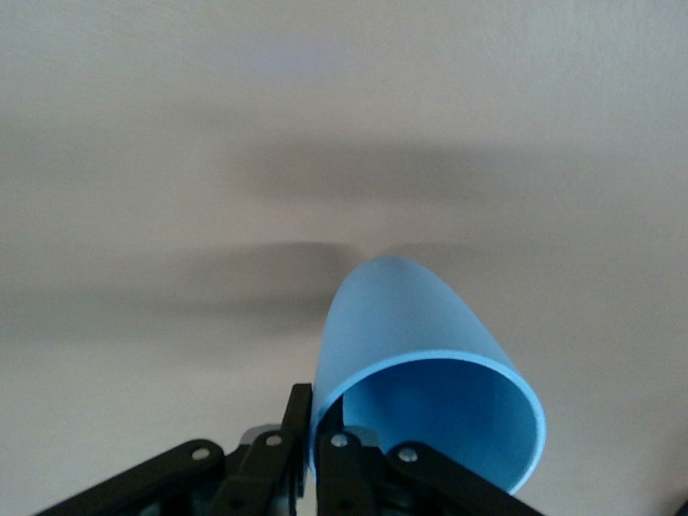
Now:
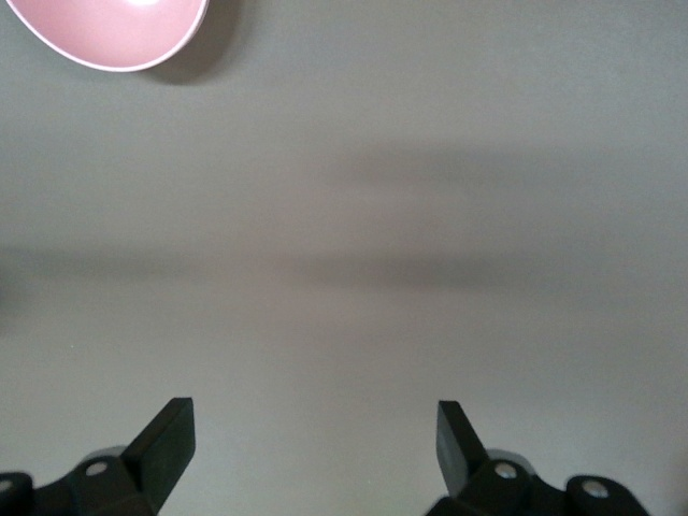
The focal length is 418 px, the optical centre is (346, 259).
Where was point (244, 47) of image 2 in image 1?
out of view
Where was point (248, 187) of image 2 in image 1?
out of view
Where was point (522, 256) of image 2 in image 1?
[462, 154]
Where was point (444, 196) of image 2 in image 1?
[324, 31]
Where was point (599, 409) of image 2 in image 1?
[566, 393]
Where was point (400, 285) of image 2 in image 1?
[258, 203]
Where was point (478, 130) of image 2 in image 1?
out of view
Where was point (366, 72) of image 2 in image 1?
out of view
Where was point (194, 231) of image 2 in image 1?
out of view
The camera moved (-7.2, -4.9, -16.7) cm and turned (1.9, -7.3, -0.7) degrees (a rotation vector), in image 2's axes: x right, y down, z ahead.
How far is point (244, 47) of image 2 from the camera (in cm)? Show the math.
Match in image 1: out of view, so can't triangulate
Depth by eye ≈ 32.3 cm
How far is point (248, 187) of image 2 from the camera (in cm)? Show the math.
Match in image 1: out of view, so can't triangulate
Depth by eye ≈ 36.5 cm
